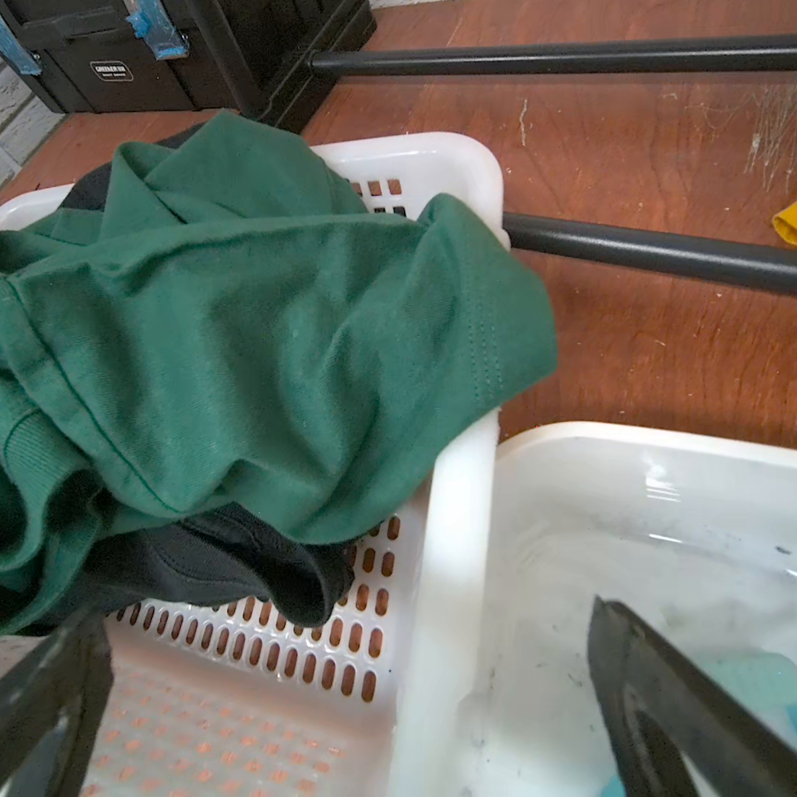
Prompt: In this wrist-cam shot, is the white basket at (254, 708) right of the fingers?
Response: No.

Prompt: In the wrist image, what vertical offset does the white basket at (254, 708) have from the end effector's pointing axis?
Response: Down 5.2 in.

Prompt: In gripper-forward terms, how far away is the white basket at (254, 708) from the tips?
Response: Around 2.4 in.

